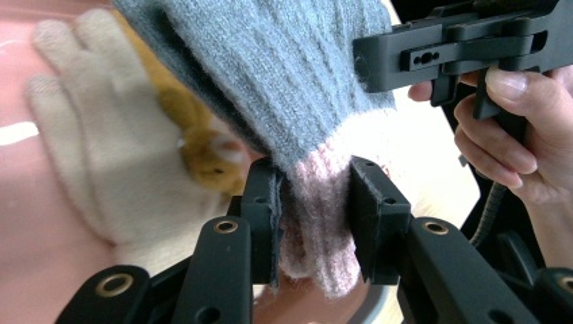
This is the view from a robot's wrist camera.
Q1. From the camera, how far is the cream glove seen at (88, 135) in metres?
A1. 0.151 m

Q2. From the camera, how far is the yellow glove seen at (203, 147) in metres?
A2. 0.167 m

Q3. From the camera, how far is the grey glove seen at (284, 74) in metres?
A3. 0.087 m

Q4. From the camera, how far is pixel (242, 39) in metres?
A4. 0.081 m

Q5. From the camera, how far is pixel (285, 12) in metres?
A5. 0.093 m

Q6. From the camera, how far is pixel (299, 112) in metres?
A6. 0.089 m

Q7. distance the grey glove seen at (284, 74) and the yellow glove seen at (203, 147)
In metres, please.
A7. 0.094 m

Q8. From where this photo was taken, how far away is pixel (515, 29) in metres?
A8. 0.118 m

